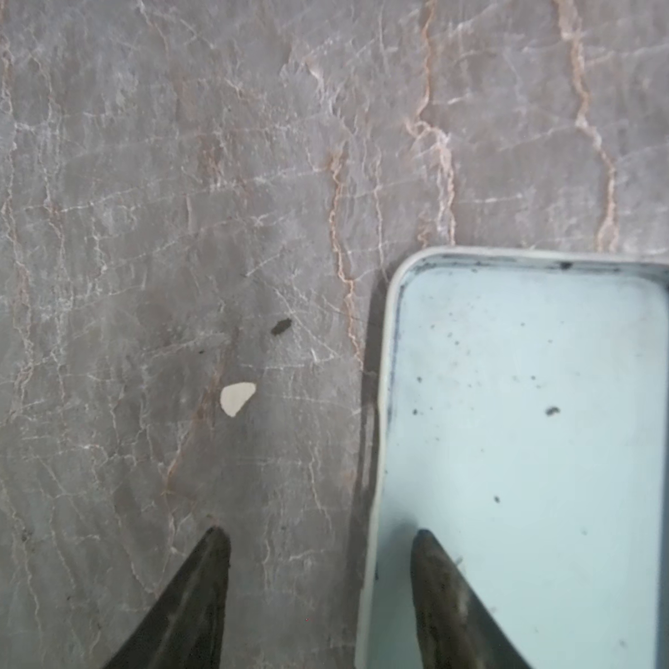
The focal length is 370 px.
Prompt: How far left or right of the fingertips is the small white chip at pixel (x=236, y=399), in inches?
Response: Left 1.0 inches

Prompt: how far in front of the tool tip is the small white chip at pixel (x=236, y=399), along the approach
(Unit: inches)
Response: 1.3 inches

